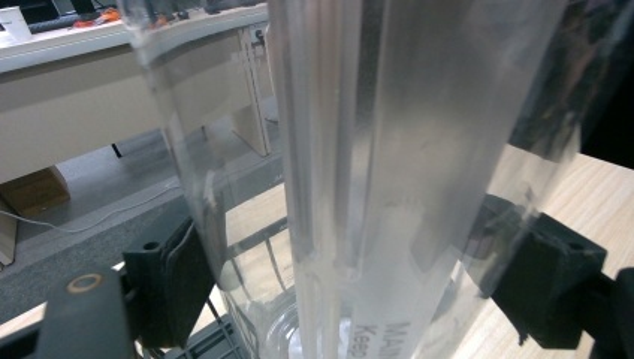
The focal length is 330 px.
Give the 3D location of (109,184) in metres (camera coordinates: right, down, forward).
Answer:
(-1.102, 0.026, 1.715)

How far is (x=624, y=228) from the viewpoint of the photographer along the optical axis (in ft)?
1.07

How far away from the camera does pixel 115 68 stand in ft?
4.17

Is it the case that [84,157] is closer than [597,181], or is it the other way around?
[597,181]

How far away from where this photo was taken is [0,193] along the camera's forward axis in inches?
57.94

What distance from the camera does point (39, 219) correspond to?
1539 mm

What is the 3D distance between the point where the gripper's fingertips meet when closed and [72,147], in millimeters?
1567

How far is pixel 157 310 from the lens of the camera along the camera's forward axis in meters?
0.07

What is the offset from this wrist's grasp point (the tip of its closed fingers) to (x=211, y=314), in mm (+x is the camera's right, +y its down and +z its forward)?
(-102, 111, 171)

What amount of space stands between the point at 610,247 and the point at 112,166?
214.1cm

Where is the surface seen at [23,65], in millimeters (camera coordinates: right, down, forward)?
(-991, -387, 1087)

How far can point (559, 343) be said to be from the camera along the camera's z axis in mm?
70

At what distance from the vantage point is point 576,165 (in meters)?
0.41

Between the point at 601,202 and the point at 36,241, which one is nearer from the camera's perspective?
the point at 601,202

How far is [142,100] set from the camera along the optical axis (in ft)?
4.54

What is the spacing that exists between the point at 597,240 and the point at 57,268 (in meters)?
1.64

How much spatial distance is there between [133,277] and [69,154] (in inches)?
62.42

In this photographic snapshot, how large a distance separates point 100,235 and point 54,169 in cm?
54.7

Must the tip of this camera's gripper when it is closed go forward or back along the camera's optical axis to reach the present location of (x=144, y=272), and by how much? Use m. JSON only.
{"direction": "back", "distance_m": 0.048}

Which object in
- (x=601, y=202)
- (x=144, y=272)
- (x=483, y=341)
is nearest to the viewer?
(x=144, y=272)

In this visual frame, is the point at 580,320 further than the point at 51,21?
No

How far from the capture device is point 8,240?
4.471 feet

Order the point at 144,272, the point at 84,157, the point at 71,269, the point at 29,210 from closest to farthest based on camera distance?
the point at 144,272 → the point at 71,269 → the point at 29,210 → the point at 84,157

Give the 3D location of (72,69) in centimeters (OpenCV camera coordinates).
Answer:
(-90.8, -41.0, 119.5)

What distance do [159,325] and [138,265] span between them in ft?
0.05

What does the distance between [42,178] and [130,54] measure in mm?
807

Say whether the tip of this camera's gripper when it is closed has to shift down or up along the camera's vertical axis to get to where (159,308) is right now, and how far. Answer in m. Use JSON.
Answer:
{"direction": "down", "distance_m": 0.020}
